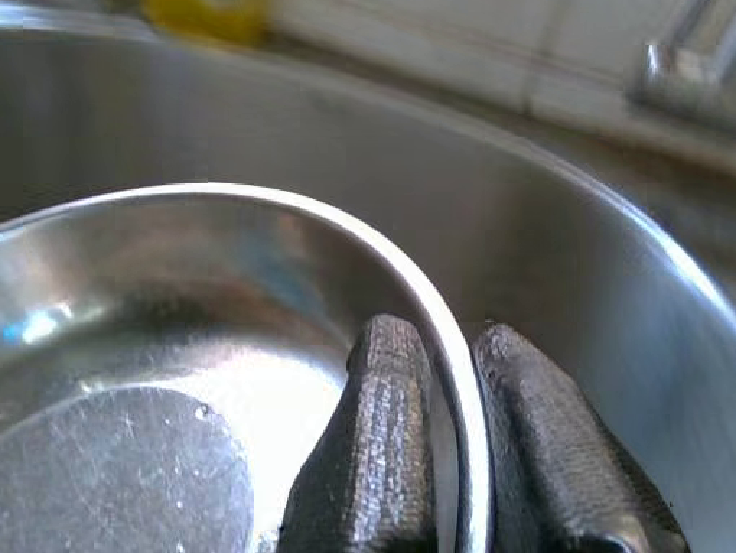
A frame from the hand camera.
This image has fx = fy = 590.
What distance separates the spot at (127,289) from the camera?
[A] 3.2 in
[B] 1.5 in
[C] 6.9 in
C
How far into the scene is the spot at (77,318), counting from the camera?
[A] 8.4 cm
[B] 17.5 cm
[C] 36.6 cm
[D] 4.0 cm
B
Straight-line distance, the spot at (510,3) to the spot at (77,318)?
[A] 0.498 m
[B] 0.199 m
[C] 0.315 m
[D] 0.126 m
C
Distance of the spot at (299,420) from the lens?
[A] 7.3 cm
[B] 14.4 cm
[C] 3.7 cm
B
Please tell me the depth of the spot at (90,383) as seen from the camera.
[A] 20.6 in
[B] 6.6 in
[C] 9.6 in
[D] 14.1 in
B
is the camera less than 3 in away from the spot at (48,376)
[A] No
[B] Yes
A
